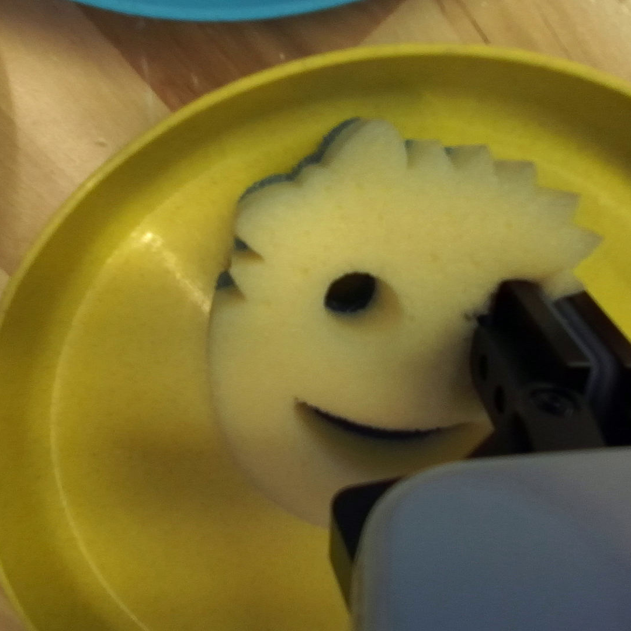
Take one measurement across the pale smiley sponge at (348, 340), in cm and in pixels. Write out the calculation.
Physical size ≈ 10.5 cm
Edge pixels: (257, 486), (471, 146)
Size in pixels = sqrt((471 - 257)^2 + (486 - 146)^2) = 402 px
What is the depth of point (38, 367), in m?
0.188
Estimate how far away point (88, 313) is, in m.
0.188
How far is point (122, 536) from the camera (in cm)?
21.4
